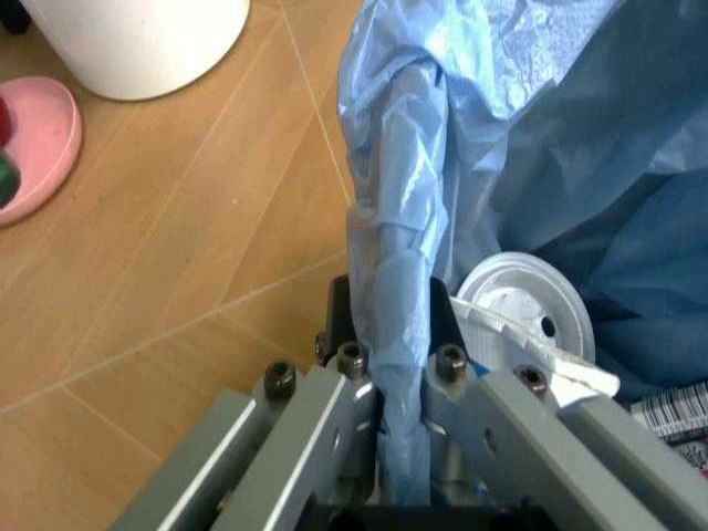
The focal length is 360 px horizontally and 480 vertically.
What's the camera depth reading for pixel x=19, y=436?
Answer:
The depth is 411 mm.
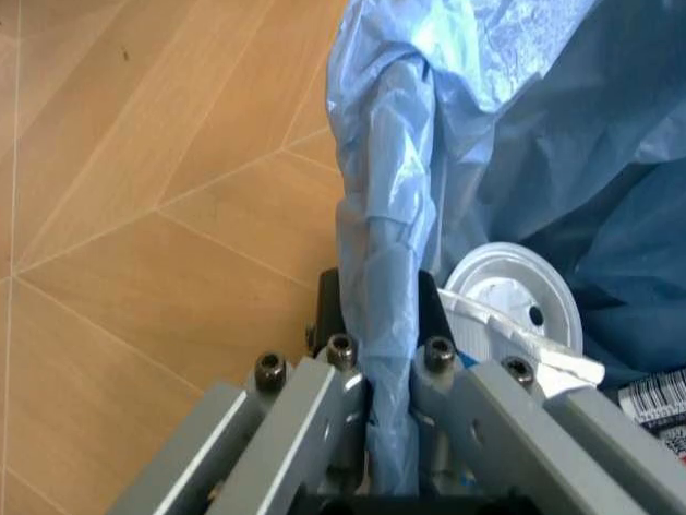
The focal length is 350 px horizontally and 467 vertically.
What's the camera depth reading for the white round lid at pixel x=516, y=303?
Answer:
The depth is 237 mm.
